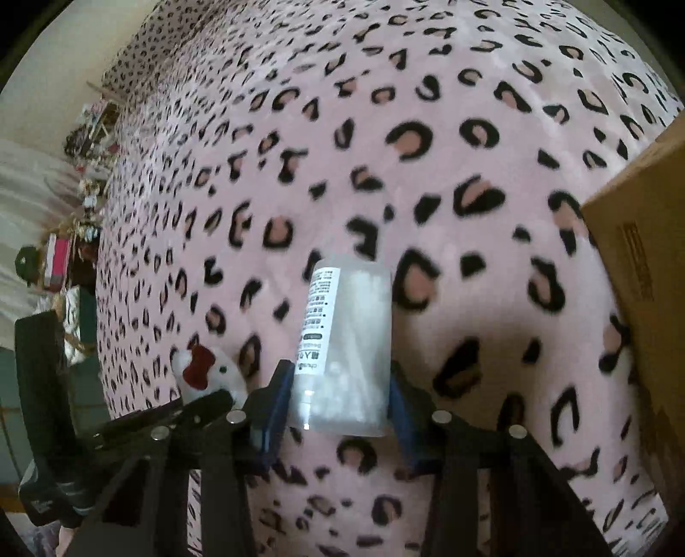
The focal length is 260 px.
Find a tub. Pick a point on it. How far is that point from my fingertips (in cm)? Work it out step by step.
Where the fingertips would meet: pixel (340, 368), depth ≈ 12.9 cm
Tub: pixel (347, 343), depth ≈ 11.2 cm
Forward = object depth - fingertip depth = 11.2 - 12.9 = -1.7 cm
Right of the fingertips ≈ 0.3 cm
Down from the fingertips ≈ -1.6 cm
Distance = √(forward² + right² + down²) = √((-1.7)² + 0.3² + (-1.6)²) = 2.4 cm
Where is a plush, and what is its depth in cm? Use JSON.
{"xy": [210, 373], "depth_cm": 14.9}
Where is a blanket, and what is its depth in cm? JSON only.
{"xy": [428, 129], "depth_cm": 15.3}
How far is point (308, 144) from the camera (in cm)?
20.2
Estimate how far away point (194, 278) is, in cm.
26.2
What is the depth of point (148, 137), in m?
0.491
